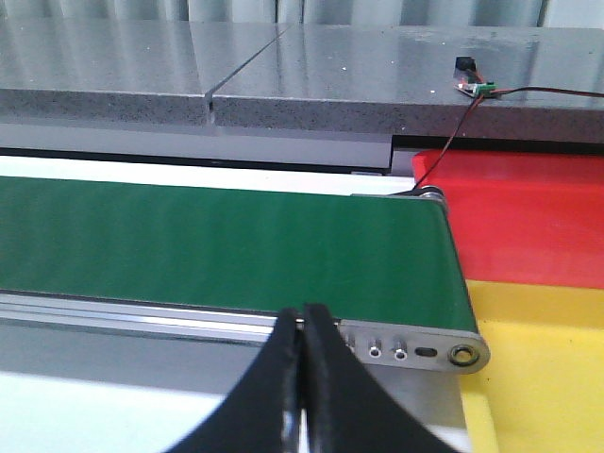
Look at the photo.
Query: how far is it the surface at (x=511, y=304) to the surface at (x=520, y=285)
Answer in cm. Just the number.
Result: 1.6
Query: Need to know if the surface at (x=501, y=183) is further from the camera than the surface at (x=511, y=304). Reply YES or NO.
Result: YES
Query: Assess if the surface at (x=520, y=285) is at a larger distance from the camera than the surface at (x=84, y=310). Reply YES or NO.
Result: YES
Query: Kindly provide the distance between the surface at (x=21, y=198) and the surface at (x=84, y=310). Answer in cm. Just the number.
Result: 16.5
